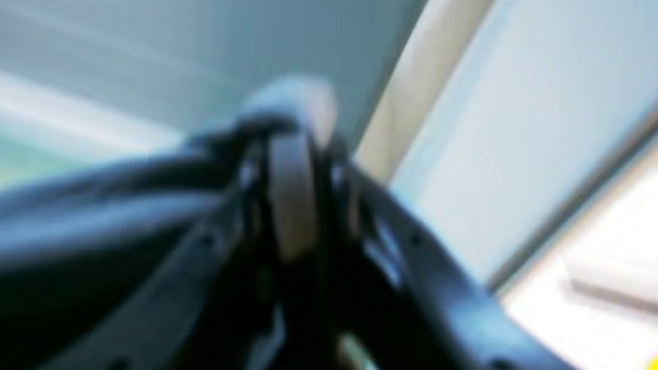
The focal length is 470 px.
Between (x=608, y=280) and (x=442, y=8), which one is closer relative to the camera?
(x=442, y=8)

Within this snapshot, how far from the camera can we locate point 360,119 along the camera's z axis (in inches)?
22.61

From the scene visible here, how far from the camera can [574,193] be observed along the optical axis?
25.7cm

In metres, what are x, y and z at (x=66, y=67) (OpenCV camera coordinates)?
(-0.311, -0.138, 0.555)

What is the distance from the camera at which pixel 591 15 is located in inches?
11.29

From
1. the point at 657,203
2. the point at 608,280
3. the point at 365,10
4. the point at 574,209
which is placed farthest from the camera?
the point at 657,203

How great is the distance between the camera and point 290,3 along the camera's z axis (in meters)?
0.49

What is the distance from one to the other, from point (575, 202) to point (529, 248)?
4.2 cm

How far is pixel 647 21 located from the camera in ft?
0.79

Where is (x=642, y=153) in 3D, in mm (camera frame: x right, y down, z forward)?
(149, -15, 229)

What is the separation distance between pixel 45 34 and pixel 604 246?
0.86 meters

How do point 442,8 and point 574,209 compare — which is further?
point 442,8

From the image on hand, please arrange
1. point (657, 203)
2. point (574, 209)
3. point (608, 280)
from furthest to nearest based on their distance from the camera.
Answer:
1. point (657, 203)
2. point (608, 280)
3. point (574, 209)

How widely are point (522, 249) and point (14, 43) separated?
580 millimetres

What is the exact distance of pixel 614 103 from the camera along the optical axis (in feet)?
0.81

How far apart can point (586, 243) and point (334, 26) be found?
550mm

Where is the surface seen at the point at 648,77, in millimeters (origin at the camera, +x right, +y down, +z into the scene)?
(151, -51, 229)

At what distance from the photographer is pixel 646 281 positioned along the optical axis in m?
0.75

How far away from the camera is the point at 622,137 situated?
0.23m

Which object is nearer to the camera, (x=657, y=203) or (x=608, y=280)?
(x=608, y=280)

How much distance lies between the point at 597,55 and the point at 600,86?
2.3 centimetres

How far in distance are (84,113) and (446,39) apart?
43.3cm

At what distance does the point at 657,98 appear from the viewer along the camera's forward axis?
22.0cm
